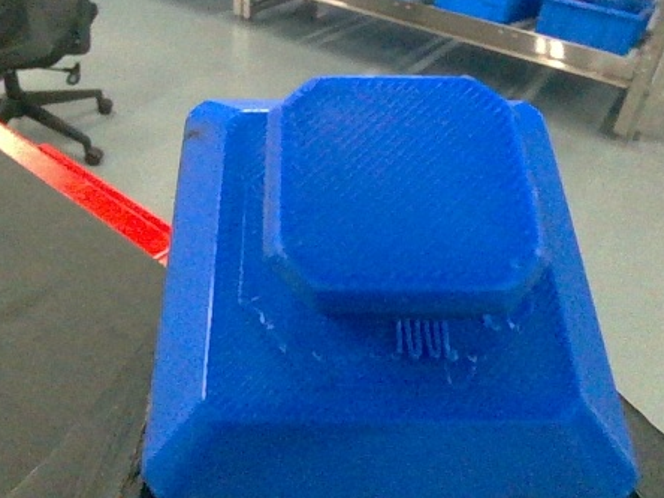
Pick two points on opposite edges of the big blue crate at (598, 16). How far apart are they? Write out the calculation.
Actual span: about 37.1 cm
Endpoints: (542, 4), (644, 27)
Span in pixels = sqrt((644 - 542)^2 + (27 - 4)^2) = 105 px
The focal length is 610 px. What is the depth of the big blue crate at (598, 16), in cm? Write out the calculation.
Depth = focal length * actual span / span in pixels = 610 * 37.1 / 105 = 215.5 cm
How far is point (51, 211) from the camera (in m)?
0.54
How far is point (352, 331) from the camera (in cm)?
6.3
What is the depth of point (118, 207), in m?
0.56
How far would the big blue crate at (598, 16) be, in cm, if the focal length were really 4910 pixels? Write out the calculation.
Depth = focal length * actual span / span in pixels = 4910 * 37.1 / 105 = 1734.9 cm
